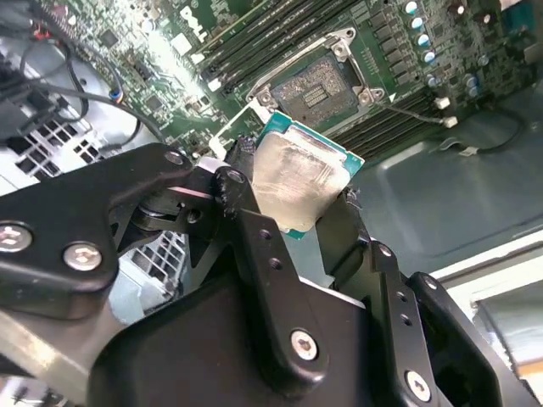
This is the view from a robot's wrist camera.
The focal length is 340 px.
By my estimate, the point at (x=400, y=296) is 3.7 inches from the camera.
Along the camera's viewing axis, the point at (x=316, y=180) is 5.7 inches out.
The distance between the lens and the point at (x=260, y=275) is 2.9 inches.
In this image, the depth of the point at (x=115, y=225) is roughly 3.3 inches.
By my estimate, the point at (x=325, y=235) is 5.8 inches from the camera.
The distance from the camera to the point at (x=109, y=242) is 2.6 inches.
The camera depth at the point at (x=283, y=244) is 3.4 inches.
The real-world distance between the point at (x=109, y=242) and the point at (x=316, y=180) is approximately 3.7 inches.
